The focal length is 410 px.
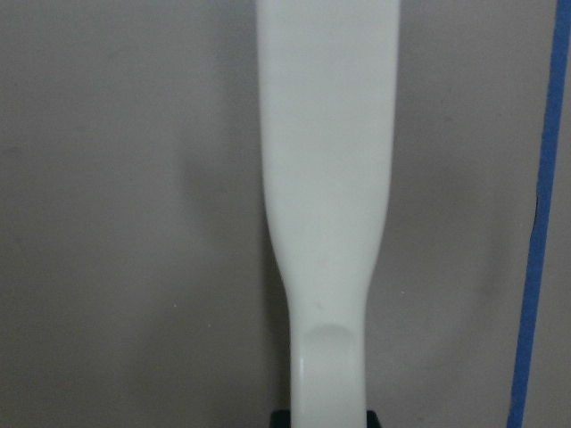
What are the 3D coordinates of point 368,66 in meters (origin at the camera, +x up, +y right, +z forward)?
(0.047, 0.026, 0.132)

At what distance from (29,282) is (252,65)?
0.661 feet

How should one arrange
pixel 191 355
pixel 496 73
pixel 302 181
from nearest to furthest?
pixel 302 181
pixel 496 73
pixel 191 355

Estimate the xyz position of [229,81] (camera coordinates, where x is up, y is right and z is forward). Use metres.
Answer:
(0.080, -0.035, 0.252)

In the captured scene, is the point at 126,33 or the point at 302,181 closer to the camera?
the point at 302,181

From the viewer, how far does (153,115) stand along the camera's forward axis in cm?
25.6

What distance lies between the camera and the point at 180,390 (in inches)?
10.87

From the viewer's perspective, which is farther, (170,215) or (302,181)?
(170,215)

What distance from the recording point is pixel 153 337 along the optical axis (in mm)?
273

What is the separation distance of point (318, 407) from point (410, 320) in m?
0.15

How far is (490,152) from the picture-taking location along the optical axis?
0.25 meters

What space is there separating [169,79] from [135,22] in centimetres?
3.9

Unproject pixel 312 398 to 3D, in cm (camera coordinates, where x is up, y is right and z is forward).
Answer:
(-6.2, 0.9, 13.7)

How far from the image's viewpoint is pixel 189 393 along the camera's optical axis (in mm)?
276

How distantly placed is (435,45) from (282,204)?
173mm

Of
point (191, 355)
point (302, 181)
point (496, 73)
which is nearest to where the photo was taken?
point (302, 181)

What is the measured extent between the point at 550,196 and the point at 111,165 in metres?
0.28

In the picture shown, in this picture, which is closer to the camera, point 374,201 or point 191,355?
point 374,201

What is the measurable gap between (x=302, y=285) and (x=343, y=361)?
0.03m

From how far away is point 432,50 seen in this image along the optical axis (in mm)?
247

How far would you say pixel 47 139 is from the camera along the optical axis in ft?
0.85

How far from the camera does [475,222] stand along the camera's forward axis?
0.26m

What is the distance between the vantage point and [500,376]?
269 millimetres
